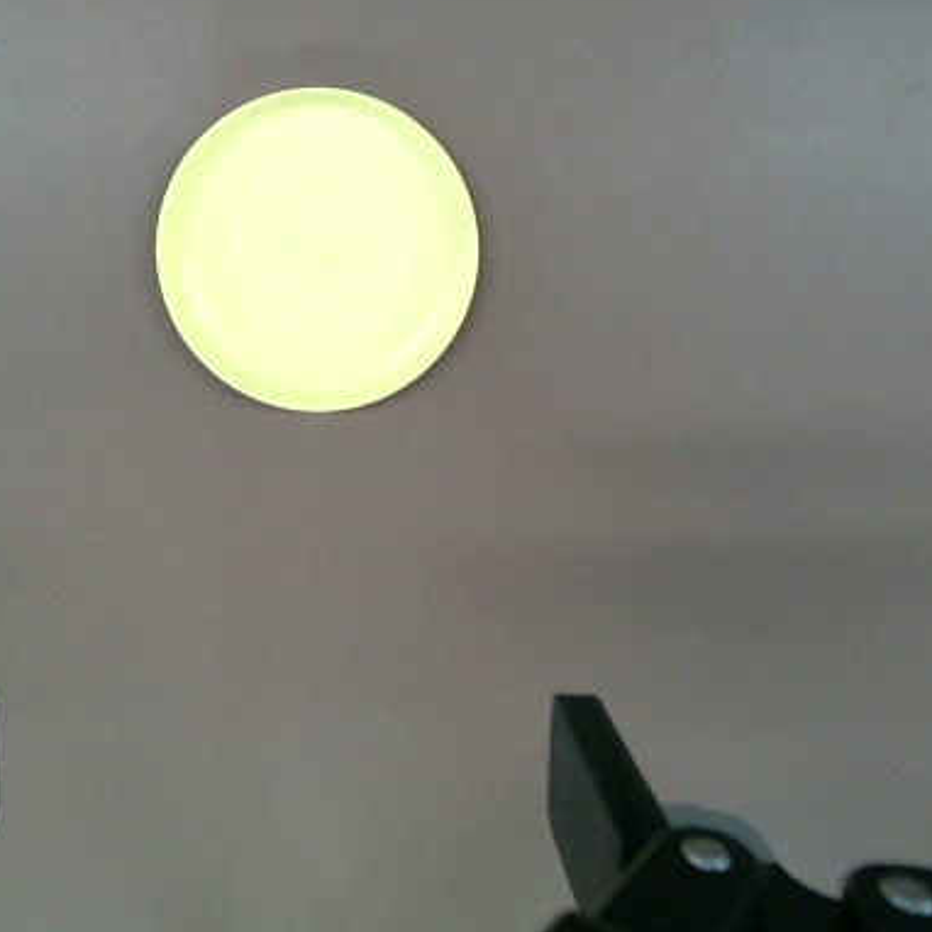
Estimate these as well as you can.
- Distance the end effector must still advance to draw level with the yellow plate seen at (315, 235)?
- ~399 mm.
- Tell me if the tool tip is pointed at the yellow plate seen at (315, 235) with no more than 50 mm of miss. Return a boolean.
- False
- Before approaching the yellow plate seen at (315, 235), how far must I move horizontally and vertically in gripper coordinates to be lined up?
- Left by 3 mm, then up by 95 mm.
